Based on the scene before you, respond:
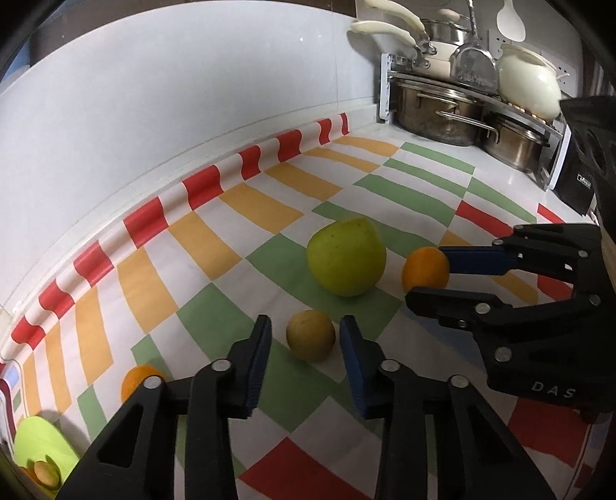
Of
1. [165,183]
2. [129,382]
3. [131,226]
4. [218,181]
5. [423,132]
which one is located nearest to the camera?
[129,382]

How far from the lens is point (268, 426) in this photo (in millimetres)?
101

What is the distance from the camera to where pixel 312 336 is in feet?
0.373

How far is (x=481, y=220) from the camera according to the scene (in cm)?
20.1

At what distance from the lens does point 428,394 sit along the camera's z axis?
0.062m

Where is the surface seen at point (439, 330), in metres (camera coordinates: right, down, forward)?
(0.085, 0.044, 0.130)

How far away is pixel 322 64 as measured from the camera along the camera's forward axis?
0.933 ft

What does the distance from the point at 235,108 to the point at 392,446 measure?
323 mm

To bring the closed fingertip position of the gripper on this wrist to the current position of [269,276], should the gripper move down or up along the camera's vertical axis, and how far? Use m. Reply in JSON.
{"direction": "up", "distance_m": 0.024}

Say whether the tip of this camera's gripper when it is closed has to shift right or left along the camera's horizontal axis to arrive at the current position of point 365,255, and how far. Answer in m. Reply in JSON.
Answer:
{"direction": "right", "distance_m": 0.034}

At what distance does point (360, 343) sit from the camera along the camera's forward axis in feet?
0.310

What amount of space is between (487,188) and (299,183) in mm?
252

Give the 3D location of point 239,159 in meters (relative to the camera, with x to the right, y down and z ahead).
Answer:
(-0.077, -0.120, 0.252)

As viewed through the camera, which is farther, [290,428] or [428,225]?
[428,225]

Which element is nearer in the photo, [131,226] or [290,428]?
[290,428]

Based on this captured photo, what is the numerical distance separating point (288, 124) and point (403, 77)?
0.276 m

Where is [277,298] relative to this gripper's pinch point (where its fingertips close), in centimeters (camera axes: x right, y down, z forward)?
(-1.8, -1.0, 2.7)

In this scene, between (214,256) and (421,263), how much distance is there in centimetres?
15.8

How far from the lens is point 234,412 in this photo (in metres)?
0.062

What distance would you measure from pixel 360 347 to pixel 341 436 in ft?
0.176

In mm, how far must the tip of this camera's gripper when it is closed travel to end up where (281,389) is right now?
40

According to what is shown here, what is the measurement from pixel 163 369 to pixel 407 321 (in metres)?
0.162

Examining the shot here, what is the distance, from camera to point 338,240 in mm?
130

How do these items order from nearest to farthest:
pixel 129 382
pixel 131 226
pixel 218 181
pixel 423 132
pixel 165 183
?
1. pixel 129 382
2. pixel 131 226
3. pixel 165 183
4. pixel 218 181
5. pixel 423 132

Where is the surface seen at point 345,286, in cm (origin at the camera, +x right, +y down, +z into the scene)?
(2.3, 1.4, 13.6)

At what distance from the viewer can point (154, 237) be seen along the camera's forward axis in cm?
21.5

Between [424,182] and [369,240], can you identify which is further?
[424,182]
